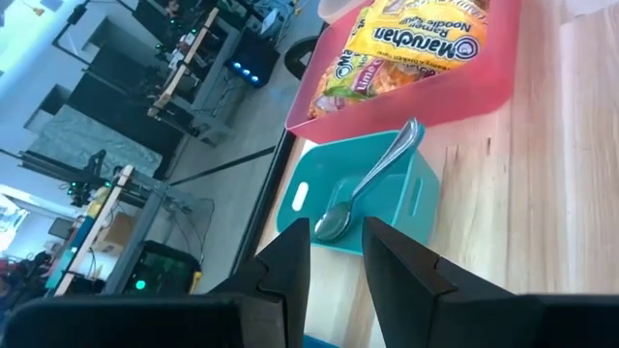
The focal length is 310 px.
how far forward must the claw go to be level with the teal tray located at 387,194
Answer in a sentence.
Answer:
The fingertips would come level with the teal tray located at 387,194 after a forward move of 19.0cm.
Please tell me the depth of the Maruchan ramen noodle packet located at 406,48 as seen from the camera. Answer in a sentence.
Answer:
In this image, the depth of the Maruchan ramen noodle packet located at 406,48 is roughly 29.3cm.
The metal spoon located at 363,188 within 8cm of the fingers' ends?
Answer:
no
what's the in-plane offset to the Maruchan ramen noodle packet located at 406,48 from the tool tip's line
Answer in a sentence.
Answer:
Lining the jaws up with the Maruchan ramen noodle packet located at 406,48 requires a translation of 7.8cm right and 6.9cm up.
How should I move — left/right, up/down — so the gripper aims at the pink bin located at 484,88? Answer in a sentence.
Answer:
In the plane perpendicular to the gripper's axis, the tool must move to align with the pink bin located at 484,88 by 12.5cm right and 3.8cm up.
Is the gripper currently to the right of the teal tray located at 387,194, so that it must move left?
Answer:
no
